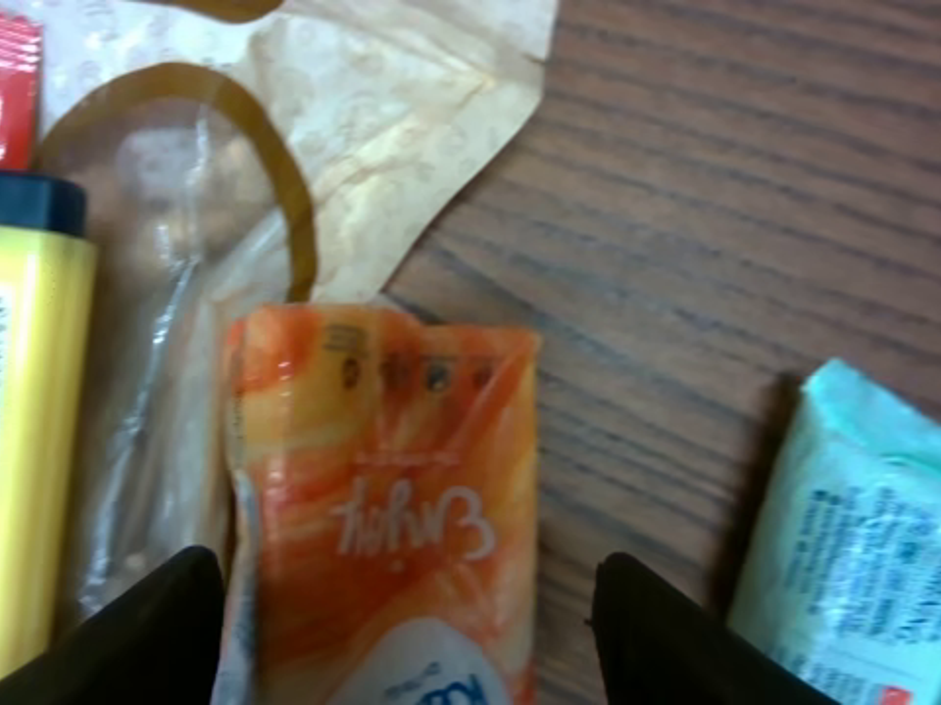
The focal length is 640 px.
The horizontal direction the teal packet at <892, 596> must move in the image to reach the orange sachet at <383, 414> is left.
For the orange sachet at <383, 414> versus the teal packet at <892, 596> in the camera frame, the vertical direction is up.
